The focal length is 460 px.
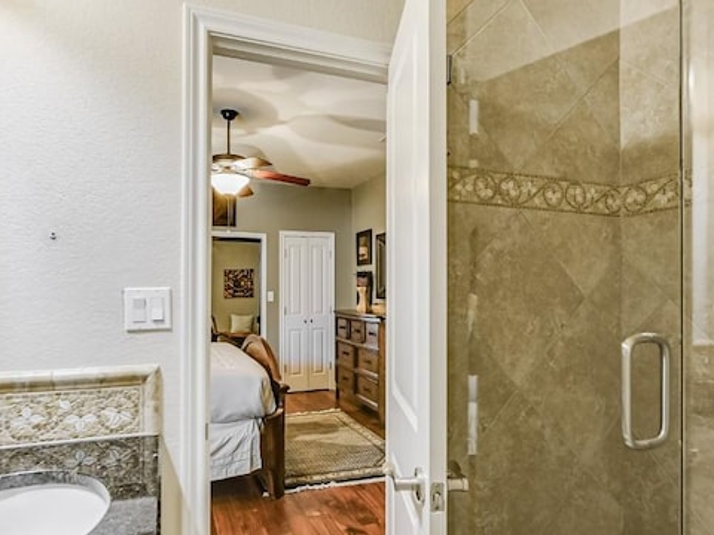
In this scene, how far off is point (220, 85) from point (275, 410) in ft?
7.33

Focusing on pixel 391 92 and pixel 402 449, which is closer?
pixel 402 449

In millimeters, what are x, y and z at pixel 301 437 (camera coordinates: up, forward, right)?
(-1511, 3928, -499)

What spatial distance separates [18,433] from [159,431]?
34 cm

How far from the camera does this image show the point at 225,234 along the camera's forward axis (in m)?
5.68

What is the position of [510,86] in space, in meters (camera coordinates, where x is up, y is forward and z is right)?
(0.56, 1.52, 0.48)

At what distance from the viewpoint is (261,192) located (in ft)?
19.5

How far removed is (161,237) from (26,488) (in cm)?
68

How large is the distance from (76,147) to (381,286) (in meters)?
4.40

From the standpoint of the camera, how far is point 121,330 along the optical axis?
1.20 metres

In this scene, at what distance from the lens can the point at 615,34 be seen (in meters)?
1.67

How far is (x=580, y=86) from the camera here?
63.6 inches

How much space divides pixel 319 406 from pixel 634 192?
13.7 ft

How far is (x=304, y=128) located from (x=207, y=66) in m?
2.80

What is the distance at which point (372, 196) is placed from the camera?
18.8ft

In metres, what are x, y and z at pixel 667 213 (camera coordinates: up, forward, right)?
(0.17, 1.54, 0.99)

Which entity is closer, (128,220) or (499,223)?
(128,220)

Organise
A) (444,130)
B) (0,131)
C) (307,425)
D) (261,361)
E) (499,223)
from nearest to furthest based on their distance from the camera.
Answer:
(444,130) → (0,131) → (499,223) → (261,361) → (307,425)

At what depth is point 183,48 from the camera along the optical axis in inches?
51.4

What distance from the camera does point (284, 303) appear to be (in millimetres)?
5978

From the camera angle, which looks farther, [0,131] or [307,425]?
[307,425]

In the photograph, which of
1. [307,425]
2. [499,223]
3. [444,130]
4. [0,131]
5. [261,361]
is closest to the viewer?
[444,130]

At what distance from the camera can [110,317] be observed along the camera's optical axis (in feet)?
3.94
